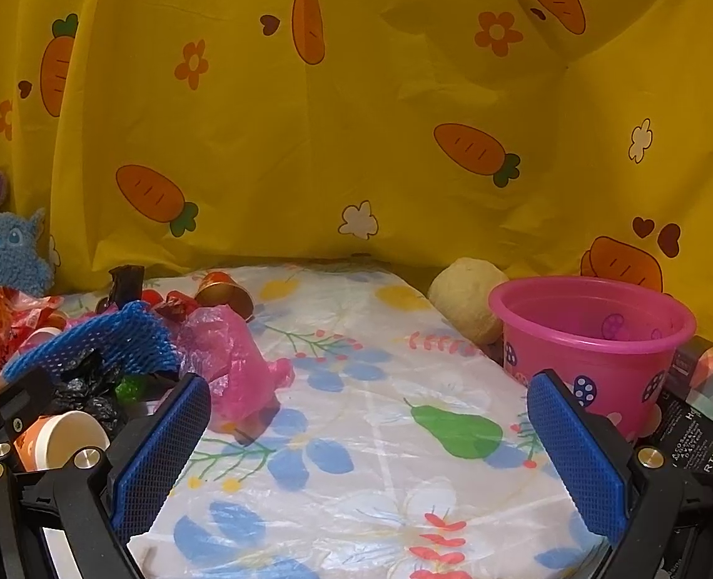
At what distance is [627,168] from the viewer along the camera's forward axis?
46.5 centimetres

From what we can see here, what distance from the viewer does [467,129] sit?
61.0 centimetres

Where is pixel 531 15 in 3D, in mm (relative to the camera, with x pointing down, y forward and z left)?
(-452, 475, -290)

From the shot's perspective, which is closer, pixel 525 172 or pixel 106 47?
pixel 106 47

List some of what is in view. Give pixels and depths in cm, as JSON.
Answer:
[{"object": "pink bucket", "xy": [590, 347], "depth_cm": 26.7}, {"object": "cup", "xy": [62, 438], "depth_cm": 18.8}, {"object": "beige ball", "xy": [465, 294], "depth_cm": 55.9}]

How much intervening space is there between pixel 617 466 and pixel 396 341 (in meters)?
0.38

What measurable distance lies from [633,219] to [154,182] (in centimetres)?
76.5

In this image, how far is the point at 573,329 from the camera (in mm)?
468

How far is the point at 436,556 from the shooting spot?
0.619 feet

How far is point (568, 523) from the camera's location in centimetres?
19.5

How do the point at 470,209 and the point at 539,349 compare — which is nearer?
the point at 539,349

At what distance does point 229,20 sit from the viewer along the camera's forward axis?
1.417ft

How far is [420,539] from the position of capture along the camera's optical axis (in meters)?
0.20

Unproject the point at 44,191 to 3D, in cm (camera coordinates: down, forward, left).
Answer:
(-16.2, 49.1, 54.2)

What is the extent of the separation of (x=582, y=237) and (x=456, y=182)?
24.7cm

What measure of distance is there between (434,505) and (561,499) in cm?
9.2

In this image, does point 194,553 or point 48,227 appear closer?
point 194,553

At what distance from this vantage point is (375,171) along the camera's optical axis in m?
0.58
